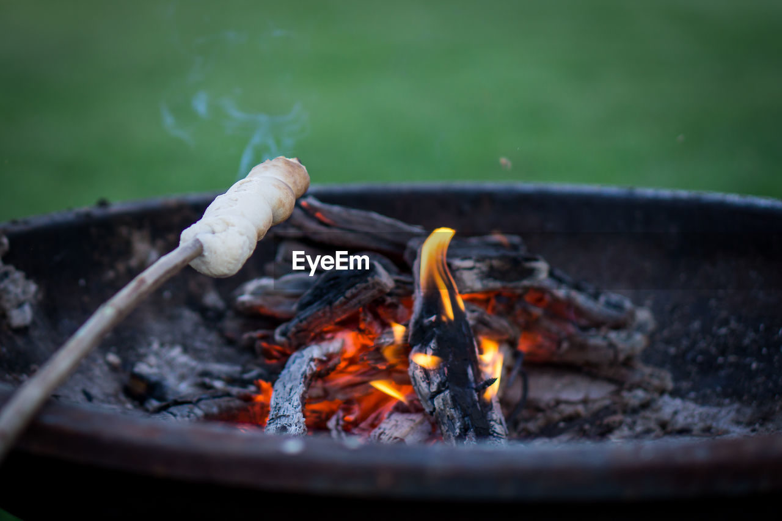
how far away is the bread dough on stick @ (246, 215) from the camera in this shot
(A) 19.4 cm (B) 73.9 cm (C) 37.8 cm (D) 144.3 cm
(B) 73.9 cm
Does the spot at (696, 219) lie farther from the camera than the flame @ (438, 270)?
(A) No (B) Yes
(B) Yes
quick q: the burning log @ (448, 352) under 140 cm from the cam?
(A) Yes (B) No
(A) Yes
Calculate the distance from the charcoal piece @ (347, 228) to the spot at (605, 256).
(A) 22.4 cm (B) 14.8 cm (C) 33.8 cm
(C) 33.8 cm
